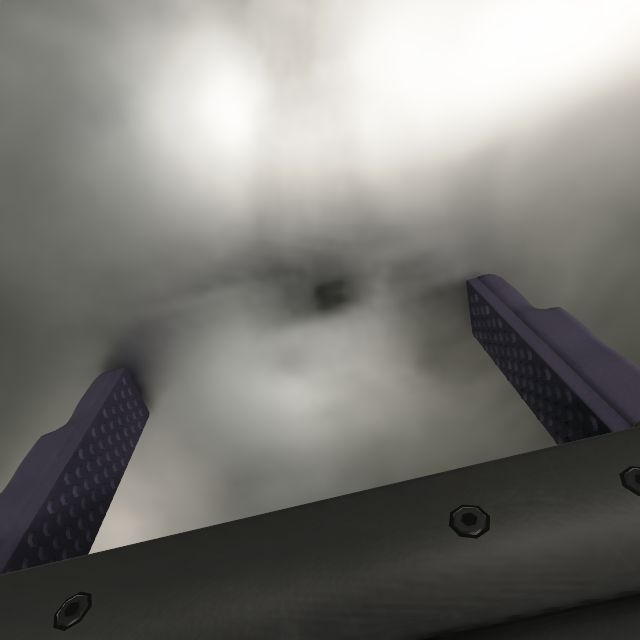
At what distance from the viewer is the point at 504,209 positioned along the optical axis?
0.447 ft

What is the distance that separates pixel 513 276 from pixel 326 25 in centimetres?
8.9

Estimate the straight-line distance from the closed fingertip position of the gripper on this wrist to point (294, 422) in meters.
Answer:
0.029

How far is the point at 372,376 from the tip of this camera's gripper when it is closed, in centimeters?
2.7

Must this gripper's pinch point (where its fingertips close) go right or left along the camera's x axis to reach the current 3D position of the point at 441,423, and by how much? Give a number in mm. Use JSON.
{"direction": "right", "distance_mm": 50}

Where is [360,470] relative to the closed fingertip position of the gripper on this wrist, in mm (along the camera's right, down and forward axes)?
(22, 47, 24)

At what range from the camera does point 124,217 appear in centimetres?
13.1

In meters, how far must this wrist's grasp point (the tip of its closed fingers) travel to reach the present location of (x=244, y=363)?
0.019

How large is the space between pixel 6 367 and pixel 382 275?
0.122m

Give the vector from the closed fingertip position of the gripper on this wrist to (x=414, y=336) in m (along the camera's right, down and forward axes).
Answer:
(0.037, -0.004, 0.000)

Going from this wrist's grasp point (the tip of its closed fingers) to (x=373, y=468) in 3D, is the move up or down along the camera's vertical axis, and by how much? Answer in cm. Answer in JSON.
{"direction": "down", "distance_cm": 4.6}

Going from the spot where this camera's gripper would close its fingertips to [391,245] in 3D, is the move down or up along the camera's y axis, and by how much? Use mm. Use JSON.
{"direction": "up", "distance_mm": 32}

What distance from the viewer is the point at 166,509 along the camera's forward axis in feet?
0.587

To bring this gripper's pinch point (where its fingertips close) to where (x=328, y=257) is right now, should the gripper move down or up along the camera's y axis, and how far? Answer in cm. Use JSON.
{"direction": "up", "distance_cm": 2.8}

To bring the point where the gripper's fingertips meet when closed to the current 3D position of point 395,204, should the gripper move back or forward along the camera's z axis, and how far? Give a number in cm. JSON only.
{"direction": "back", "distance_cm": 1.9}

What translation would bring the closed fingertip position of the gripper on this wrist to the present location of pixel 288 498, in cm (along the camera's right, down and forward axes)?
(-0.6, 5.9, 2.8)

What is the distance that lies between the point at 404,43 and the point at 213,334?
0.318ft

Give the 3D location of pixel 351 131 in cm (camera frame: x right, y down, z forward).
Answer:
(0.8, -5.0, 12.5)

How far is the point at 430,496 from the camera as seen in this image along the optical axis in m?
0.060

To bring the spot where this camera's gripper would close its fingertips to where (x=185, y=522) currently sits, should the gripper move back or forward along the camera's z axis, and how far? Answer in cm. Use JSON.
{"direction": "forward", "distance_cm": 3.0}
